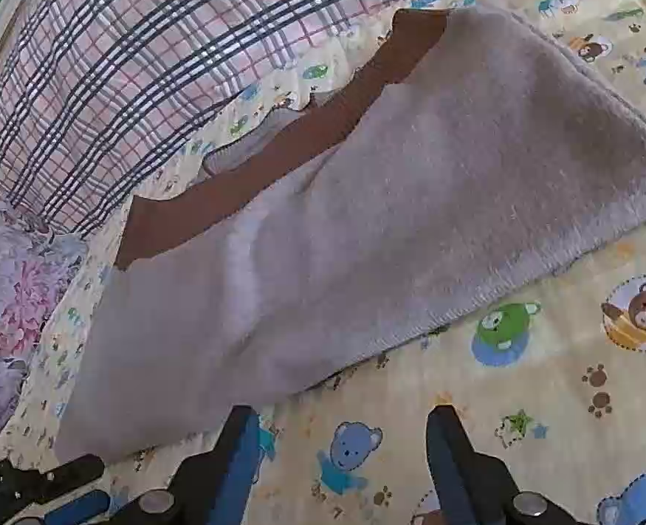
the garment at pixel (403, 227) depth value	23.8 cm
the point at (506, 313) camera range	15.6 cm
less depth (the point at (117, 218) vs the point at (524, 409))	the point at (524, 409)
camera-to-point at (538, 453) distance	11.3 cm
